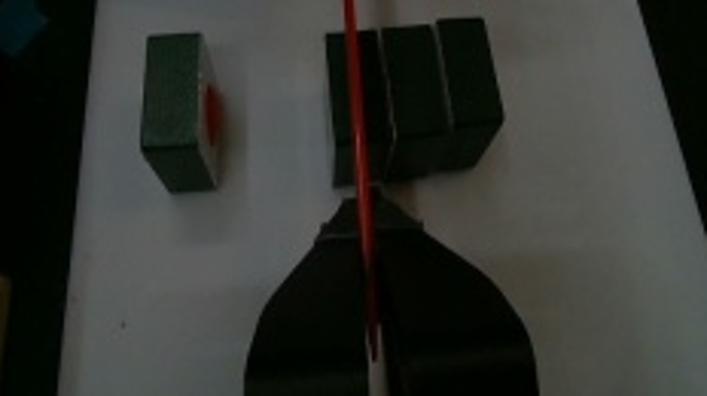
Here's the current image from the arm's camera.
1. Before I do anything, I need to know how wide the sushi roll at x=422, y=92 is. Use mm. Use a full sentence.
Width-wise, the sushi roll at x=422, y=92 comes in at 18 millimeters.
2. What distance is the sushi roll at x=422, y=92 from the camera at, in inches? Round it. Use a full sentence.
Seen from the camera, the sushi roll at x=422, y=92 lies at a depth of 6 inches.
